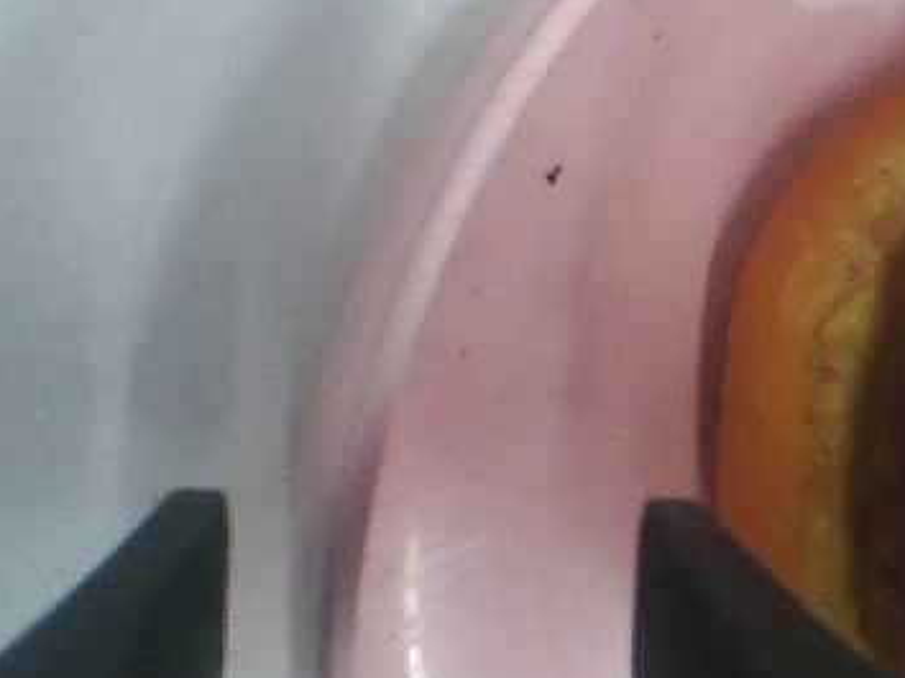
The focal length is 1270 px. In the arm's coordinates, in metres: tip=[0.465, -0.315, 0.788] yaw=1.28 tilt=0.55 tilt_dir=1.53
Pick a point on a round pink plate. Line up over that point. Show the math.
Round pink plate: at (522, 459)
Where the gripper would land: (345, 504)
Offset right in the image ≈ 0.024 m
Offset up in the image ≈ -0.001 m
Image right, in the arm's axes = (cos(yaw), sin(yaw)) = (cos(1.28), sin(1.28)) = (0.287, 0.958)
Image up, in the arm's axes = (-sin(yaw), cos(yaw)) = (-0.958, 0.287)
Move = offset right × image right + offset up × image up = 0.024 × (0.287, 0.958) + (-0.001) × (-0.958, 0.287) = (0.008, 0.023) m
Target = tip + move = (0.465, -0.315) + (0.008, 0.023) = (0.473, -0.292) m
Distance to move = √(0.008² + 0.023²) = 0.024 m
Lined up to begin with (within 0.02 m)? 0.024 ≥ 0.02, so no
